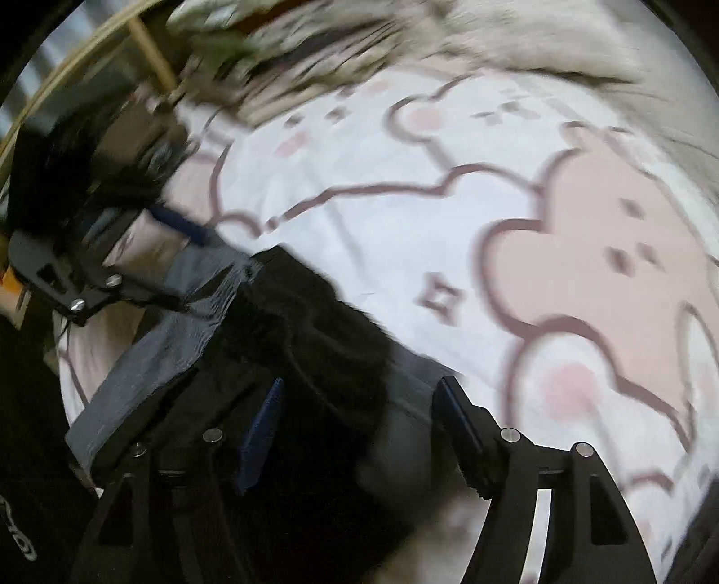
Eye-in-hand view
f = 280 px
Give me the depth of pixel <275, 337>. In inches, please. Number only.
5.9
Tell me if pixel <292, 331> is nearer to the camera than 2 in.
no
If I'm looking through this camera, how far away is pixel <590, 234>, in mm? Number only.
165
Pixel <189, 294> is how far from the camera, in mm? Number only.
166
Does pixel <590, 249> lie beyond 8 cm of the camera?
yes
